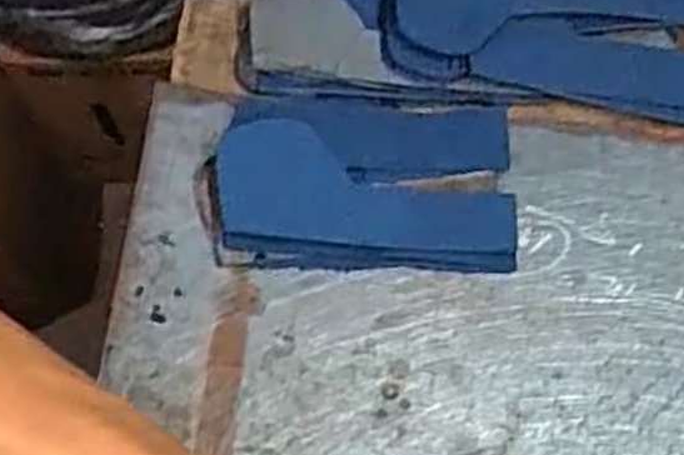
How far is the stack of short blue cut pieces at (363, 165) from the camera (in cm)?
48.5
